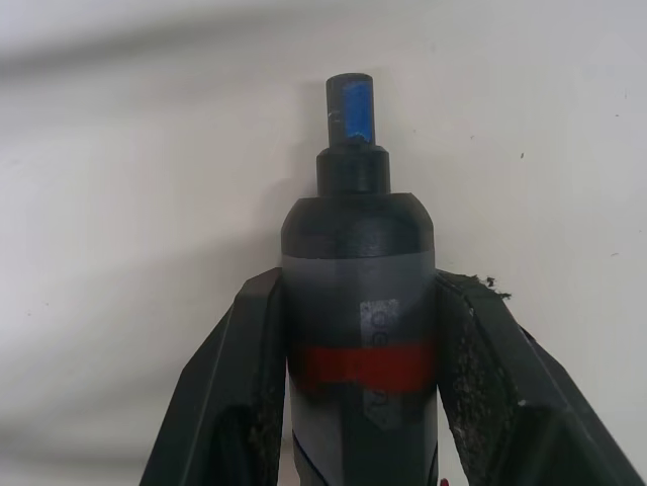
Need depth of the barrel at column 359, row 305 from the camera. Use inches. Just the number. 3.1
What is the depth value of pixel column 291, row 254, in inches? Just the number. 3.4
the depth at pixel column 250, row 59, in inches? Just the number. 4.0
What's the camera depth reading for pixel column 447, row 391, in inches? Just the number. 3.3
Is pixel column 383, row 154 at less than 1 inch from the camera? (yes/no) no
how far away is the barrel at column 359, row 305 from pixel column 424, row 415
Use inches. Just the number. 1.1
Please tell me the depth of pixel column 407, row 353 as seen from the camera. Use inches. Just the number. 3.2
